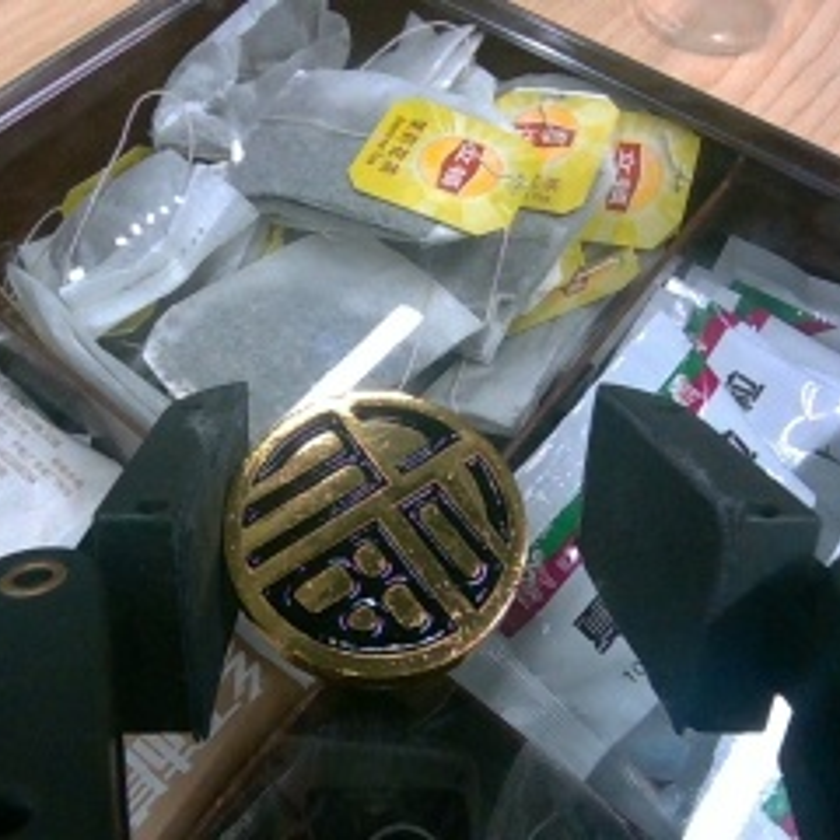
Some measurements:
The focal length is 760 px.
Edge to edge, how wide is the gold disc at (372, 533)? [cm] 2.9
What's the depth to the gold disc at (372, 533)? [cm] 7.2
